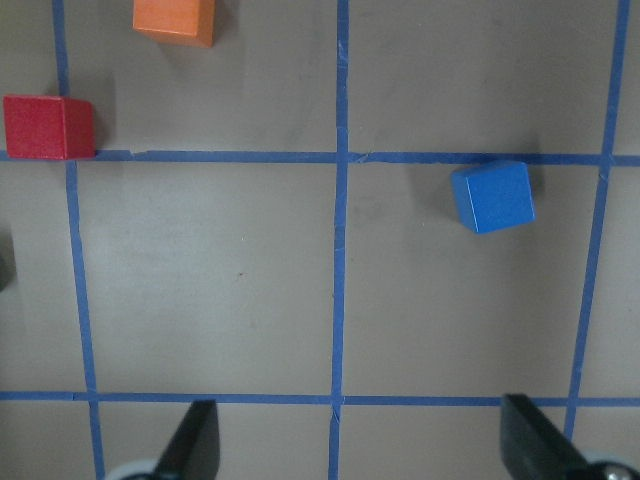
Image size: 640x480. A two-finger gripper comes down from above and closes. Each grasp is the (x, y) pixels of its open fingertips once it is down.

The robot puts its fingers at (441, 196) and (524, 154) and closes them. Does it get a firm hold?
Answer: Yes

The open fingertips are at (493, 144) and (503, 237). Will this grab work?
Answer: Yes

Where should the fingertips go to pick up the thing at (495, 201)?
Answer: [[475, 155], [499, 233]]

